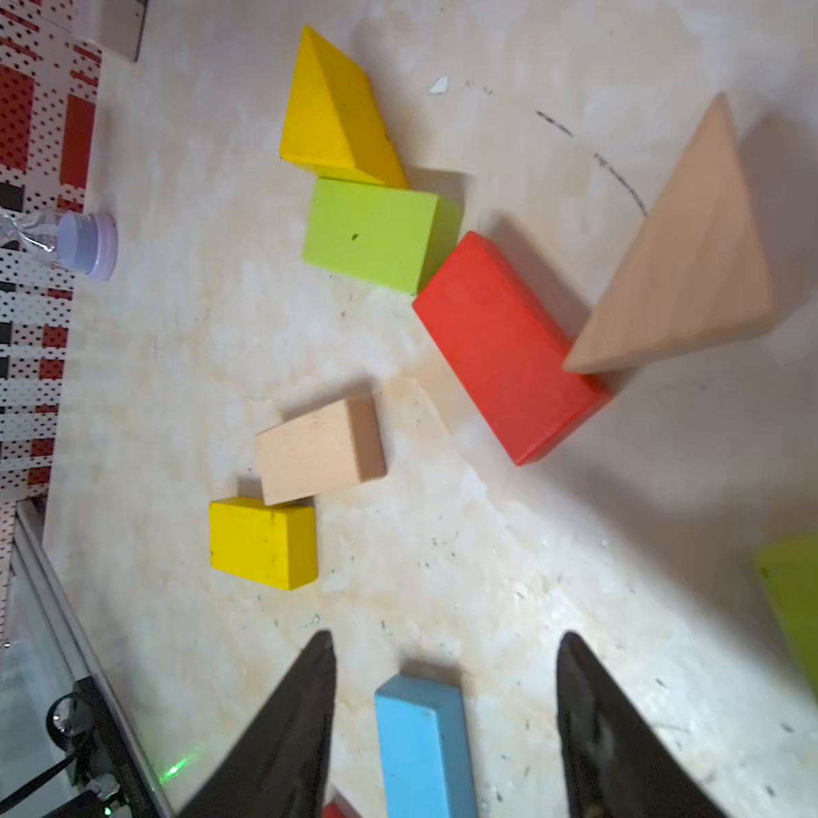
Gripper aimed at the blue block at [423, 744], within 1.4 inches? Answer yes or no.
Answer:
no
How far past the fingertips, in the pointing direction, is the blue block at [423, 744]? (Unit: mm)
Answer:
about 24 millimeters
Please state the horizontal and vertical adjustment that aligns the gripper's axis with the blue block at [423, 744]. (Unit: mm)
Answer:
4 millimeters left, 70 millimeters down
